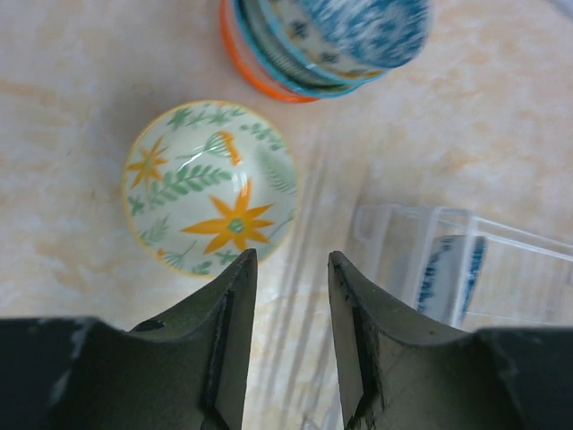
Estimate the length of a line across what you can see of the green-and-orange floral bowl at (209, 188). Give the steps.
Real span ≈ 11.9 cm
Opposite edges: (126, 211), (292, 162)
Apparent span = √((292 − 126)² + (211 − 162)²) = 173 px
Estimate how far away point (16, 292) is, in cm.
25.2
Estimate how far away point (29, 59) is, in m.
0.247
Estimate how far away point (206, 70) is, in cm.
29.5
